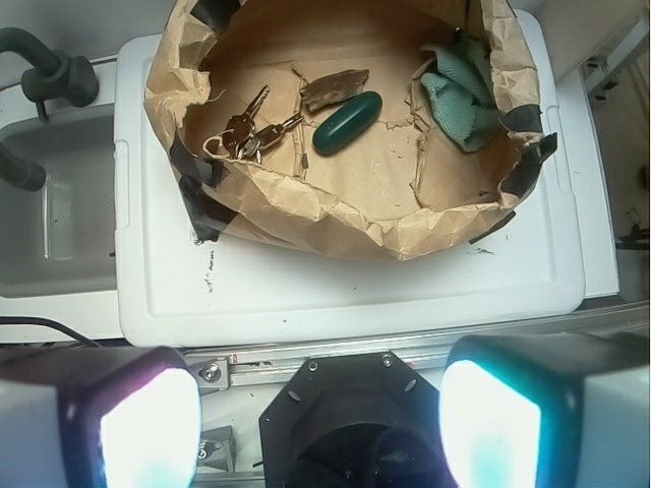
[request] the camera and pixel x=537, y=242 more than 200 mm apart?
[reply] Yes.
[request] the camera and pixel x=241, y=199 more than 100 mm apart?
[reply] Yes.
[request] the camera and pixel x=557, y=52 more than 200 mm apart?
[reply] Yes.
